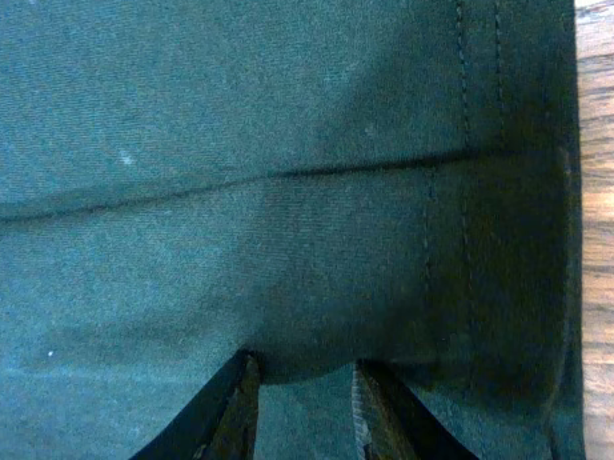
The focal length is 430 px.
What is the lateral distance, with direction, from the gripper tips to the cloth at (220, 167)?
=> 1.9 centimeters left.
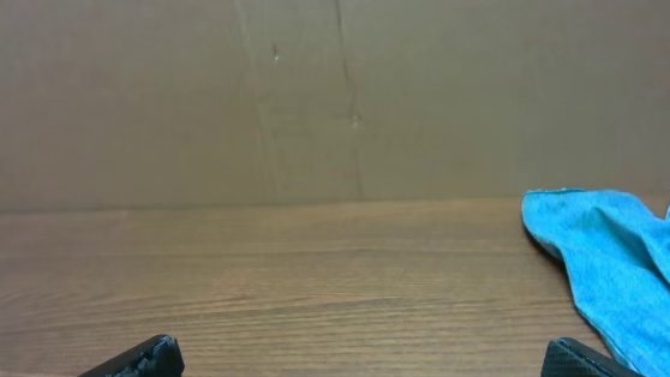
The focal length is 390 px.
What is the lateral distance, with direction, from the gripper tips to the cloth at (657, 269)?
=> 27.6 centimeters right.
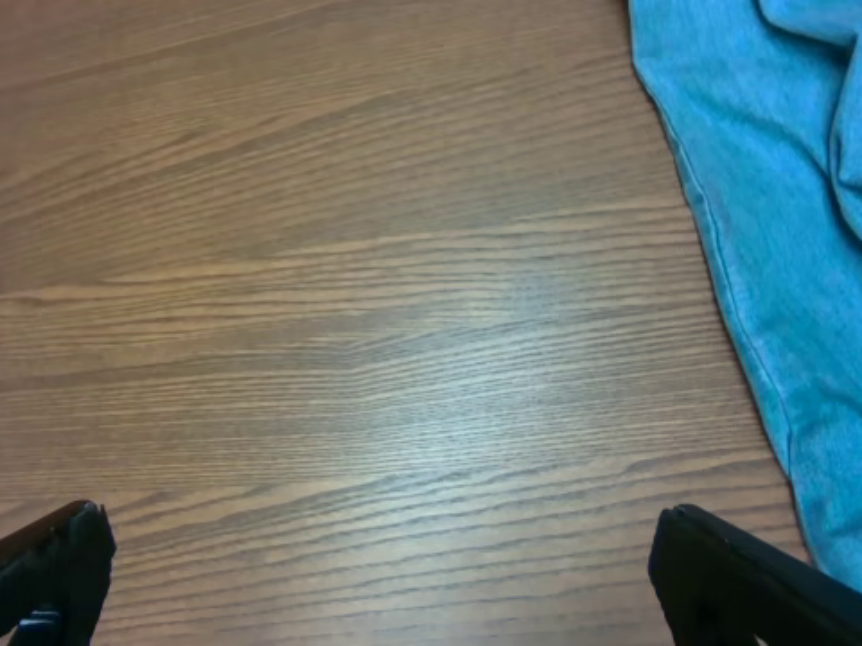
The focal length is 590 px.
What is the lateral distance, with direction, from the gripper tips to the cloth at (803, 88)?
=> 25.7 centimeters right.
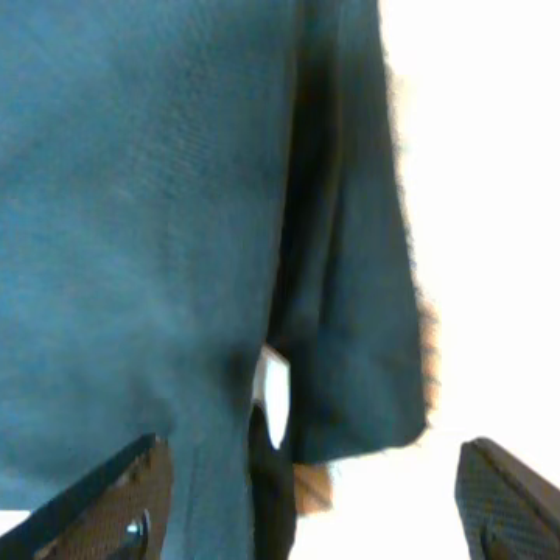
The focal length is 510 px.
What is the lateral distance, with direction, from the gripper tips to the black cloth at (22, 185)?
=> 9.1 centimeters left.
